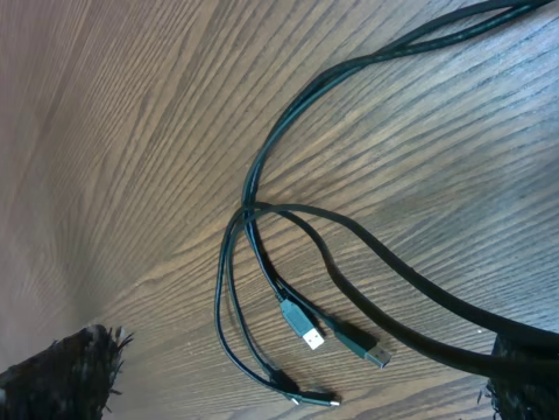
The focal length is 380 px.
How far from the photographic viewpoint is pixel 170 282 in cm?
38.1

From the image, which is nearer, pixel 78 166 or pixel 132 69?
pixel 132 69

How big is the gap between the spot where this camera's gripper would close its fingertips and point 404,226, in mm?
137

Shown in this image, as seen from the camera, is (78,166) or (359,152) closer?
(359,152)

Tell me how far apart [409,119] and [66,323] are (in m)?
0.595

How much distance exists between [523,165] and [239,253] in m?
0.209

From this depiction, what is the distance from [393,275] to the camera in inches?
8.89

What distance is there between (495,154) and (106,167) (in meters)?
0.353

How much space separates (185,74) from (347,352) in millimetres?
235

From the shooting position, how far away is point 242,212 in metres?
0.289

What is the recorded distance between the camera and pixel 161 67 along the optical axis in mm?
301

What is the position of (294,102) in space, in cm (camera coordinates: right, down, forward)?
(0.9, -6.7, 23.3)

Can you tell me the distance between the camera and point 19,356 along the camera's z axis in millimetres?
813

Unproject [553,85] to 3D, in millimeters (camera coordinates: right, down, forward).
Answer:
(118, -53, 152)

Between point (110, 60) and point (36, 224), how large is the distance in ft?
1.048

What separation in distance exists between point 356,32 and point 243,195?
13.6cm

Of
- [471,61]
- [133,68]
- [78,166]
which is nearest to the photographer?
[471,61]

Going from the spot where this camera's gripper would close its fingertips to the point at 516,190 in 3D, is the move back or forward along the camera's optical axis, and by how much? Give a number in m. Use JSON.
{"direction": "forward", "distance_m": 0.077}

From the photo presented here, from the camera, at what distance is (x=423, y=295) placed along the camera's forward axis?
0.217m

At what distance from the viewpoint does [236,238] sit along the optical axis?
30.2cm

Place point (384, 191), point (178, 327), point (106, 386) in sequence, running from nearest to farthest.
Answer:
1. point (106, 386)
2. point (384, 191)
3. point (178, 327)

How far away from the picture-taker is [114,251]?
43.3 centimetres

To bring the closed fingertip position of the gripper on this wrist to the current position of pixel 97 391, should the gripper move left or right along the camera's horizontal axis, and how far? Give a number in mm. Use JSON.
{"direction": "left", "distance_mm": 49}

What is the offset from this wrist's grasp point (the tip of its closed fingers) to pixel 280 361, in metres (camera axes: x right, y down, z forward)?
(-0.006, 0.090, 0.219)

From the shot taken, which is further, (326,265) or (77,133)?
(77,133)

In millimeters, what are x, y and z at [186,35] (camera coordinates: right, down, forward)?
(-66, -125, 275)

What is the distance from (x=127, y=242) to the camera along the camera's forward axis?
1.343 feet
